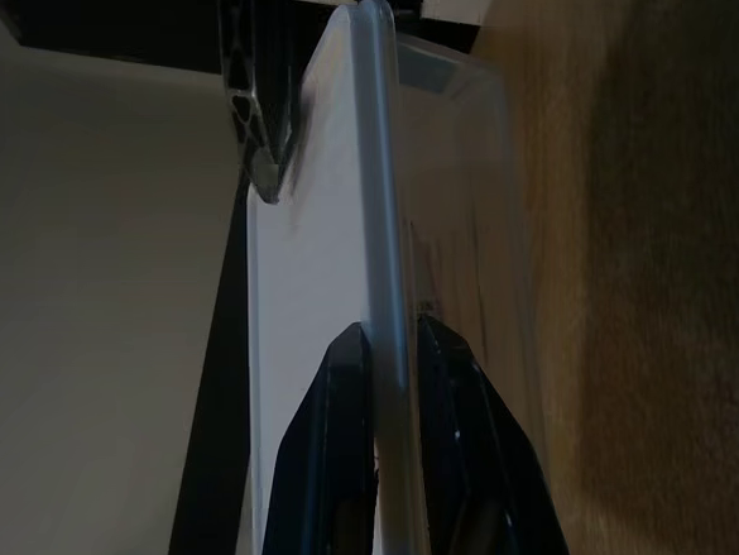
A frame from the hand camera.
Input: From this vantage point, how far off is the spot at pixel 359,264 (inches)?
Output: Looks like 4.3 in.
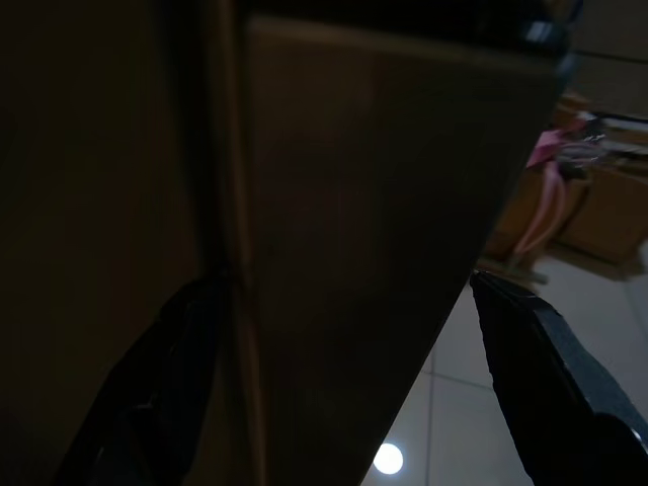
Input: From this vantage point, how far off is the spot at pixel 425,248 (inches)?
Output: Looks like 3.4 in.
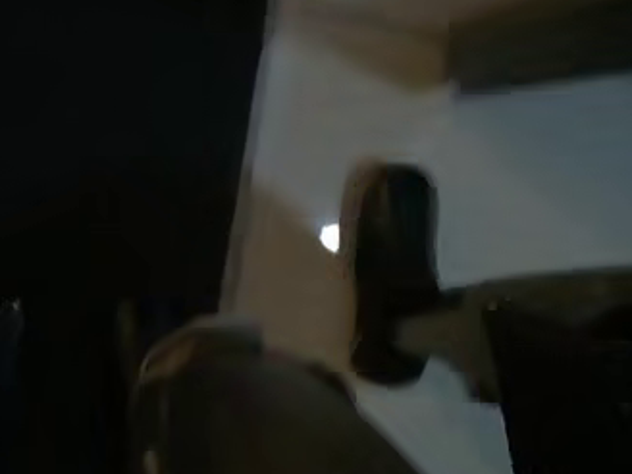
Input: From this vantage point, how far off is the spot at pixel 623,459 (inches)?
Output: Looks like 3.3 in.
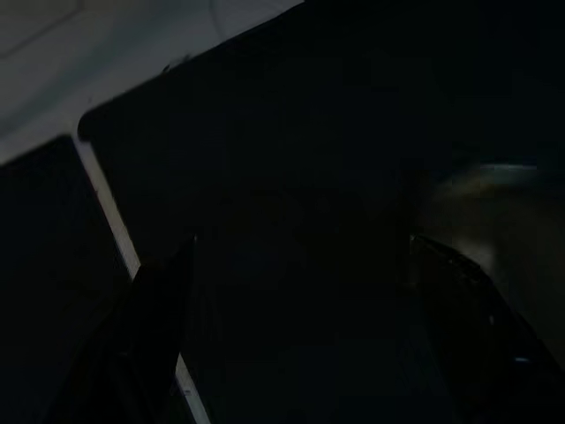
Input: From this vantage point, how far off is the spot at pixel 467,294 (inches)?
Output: Looks like 3.1 in.
